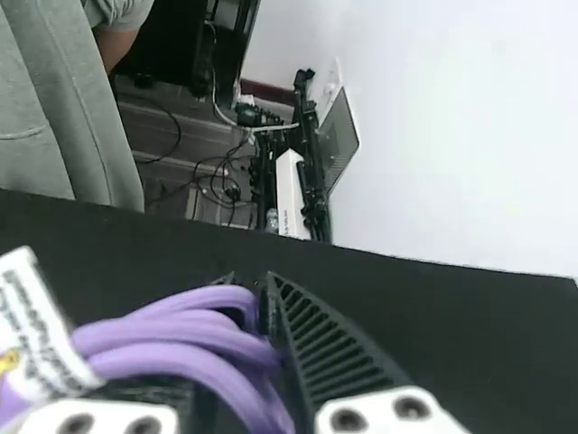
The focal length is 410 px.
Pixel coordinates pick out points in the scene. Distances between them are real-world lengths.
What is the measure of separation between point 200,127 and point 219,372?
137.7cm

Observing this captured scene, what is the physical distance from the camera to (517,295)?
1.282 ft

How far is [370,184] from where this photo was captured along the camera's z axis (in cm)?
81.6

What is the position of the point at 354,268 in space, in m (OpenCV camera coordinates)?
(0.062, 0.049, 0.358)

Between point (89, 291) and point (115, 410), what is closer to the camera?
point (115, 410)

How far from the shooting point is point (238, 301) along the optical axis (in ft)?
0.385

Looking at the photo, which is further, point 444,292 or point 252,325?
point 444,292

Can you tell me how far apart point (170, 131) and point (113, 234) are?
110.6 cm

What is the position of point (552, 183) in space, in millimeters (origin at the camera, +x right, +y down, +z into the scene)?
(293, -32, 447)

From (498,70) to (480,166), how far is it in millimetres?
125

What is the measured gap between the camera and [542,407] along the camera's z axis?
32.9 cm

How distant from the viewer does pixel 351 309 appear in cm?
33.3

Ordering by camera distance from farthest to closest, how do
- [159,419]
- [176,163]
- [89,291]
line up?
[176,163] → [89,291] → [159,419]

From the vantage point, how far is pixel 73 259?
301 mm

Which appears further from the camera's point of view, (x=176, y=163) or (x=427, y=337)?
(x=176, y=163)

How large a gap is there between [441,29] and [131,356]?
2.371 feet

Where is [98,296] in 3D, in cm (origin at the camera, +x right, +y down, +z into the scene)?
(-13.0, 5.9, 29.0)

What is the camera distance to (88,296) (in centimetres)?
28.8

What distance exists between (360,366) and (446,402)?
0.872 feet

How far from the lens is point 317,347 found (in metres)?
0.094

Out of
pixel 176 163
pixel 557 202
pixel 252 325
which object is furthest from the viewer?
pixel 176 163

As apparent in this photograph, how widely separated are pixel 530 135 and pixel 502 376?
0.941 ft

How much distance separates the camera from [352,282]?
34.9cm
